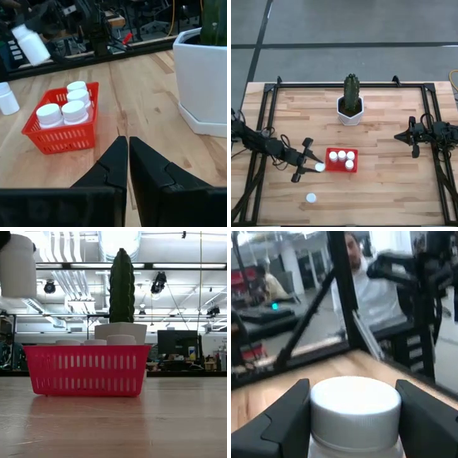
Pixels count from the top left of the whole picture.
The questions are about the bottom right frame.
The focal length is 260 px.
distance camera to the cap at pixel [356, 415] - 8cm
the cap at pixel [356, 415] grasp width - 3cm
